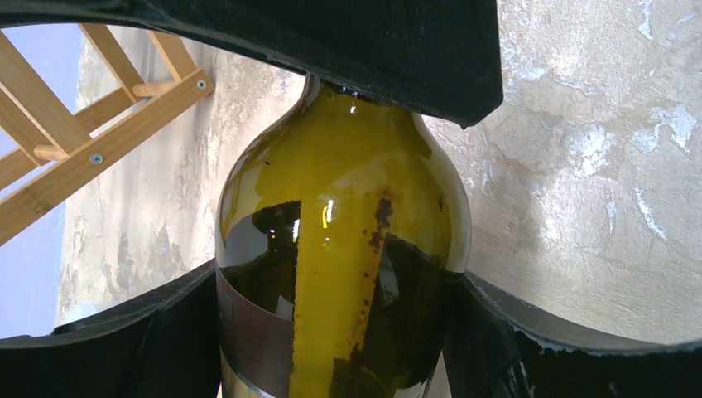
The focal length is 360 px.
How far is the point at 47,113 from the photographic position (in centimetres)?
23.1

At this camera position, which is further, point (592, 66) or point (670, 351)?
point (592, 66)

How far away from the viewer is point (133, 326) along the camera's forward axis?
0.073m

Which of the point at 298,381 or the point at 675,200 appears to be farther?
the point at 675,200

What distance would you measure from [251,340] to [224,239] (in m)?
0.026

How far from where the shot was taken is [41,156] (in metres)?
0.303

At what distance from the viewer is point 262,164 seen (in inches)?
3.38

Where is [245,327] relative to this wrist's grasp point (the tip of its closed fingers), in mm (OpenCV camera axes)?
(-20, 7, -60)

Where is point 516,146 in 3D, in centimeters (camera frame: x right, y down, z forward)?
(8.0, -2.7, 17.7)

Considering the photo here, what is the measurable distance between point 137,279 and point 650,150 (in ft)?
1.434

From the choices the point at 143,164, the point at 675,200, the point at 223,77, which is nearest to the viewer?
the point at 675,200

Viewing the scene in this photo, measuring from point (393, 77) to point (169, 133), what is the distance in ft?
1.152

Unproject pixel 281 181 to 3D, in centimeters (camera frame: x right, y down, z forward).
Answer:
(-1.7, -0.4, 8.1)

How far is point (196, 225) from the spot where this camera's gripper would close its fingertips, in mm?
222

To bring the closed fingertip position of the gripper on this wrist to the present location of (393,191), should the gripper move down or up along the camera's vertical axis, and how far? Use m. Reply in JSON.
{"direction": "up", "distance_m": 0.026}

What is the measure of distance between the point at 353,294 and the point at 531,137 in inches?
5.42

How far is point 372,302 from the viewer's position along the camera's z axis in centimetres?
8.1

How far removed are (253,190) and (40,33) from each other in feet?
1.962

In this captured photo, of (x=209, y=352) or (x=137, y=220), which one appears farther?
(x=137, y=220)

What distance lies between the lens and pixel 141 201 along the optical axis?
382 millimetres

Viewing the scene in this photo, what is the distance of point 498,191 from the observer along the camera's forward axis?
181 mm

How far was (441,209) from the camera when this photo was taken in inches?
3.46

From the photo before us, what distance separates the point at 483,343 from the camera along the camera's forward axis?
0.296 ft

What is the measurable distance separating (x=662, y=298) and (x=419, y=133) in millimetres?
134

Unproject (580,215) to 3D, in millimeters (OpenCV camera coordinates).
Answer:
(102, 7, 161)

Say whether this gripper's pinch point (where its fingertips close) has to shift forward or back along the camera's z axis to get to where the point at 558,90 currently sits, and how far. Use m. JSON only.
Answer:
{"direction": "forward", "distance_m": 0.020}

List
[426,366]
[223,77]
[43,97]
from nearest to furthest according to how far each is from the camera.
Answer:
1. [426,366]
2. [43,97]
3. [223,77]
